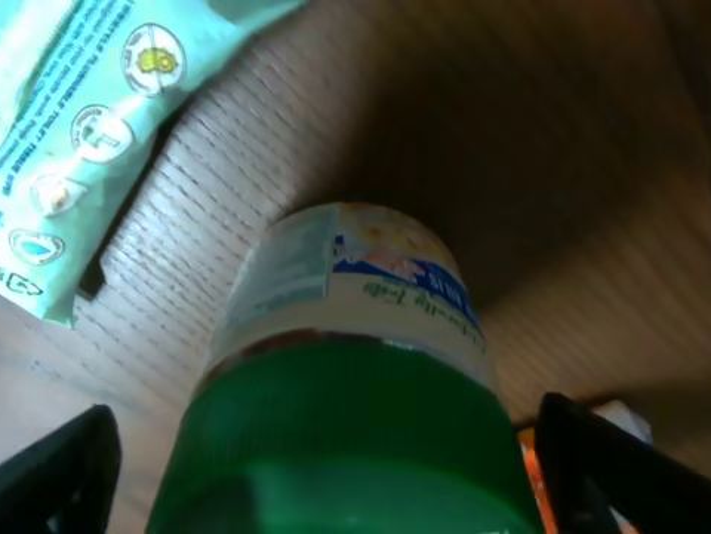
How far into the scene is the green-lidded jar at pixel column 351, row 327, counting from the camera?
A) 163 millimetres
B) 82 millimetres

B)

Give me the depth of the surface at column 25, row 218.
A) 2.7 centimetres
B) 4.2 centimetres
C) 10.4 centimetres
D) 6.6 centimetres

C)

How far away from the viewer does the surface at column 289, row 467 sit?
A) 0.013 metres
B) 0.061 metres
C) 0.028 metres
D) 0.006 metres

B)

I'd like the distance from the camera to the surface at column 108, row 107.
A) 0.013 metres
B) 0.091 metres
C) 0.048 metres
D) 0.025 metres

B)

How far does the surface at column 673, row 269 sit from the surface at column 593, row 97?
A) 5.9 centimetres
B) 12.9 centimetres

A)

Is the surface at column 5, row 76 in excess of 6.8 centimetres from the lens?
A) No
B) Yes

B)

